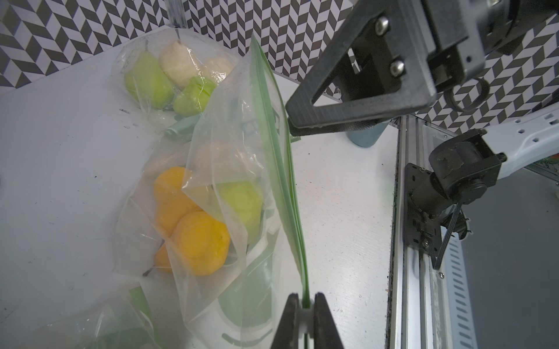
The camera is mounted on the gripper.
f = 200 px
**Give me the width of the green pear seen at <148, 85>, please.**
6.9 cm

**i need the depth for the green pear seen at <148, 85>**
33.7 cm

